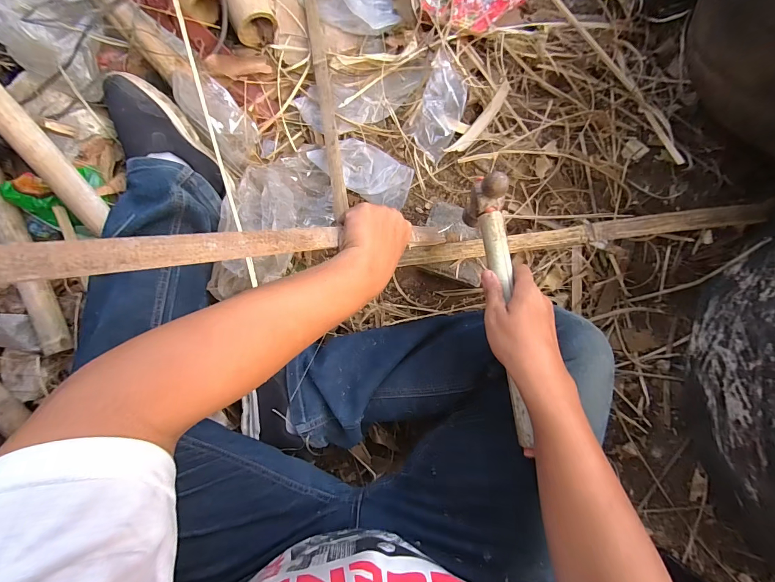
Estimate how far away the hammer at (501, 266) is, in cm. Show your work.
Edge pixels: (492, 171), (519, 444)
True size parallel to the image plane ≈ 30.4 cm
Apparent size = sqrt((519 - 492)^2 + (444 - 171)^2) = 274 px
Focal length ≈ 350 px
Depth = focal length * true size / apparent size = 350 * 30.4 / 274 = 38.8 cm
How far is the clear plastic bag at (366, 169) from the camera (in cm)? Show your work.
Edge pixels: (307, 151), (403, 207)
True size parallel to the image plane ≈ 17.3 cm
Apparent size = sqrt((403 - 307)^2 + (207 - 151)^2) = 111 px
Depth = focal length * true size / apparent size = 350 * 17.3 / 111 = 54.5 cm
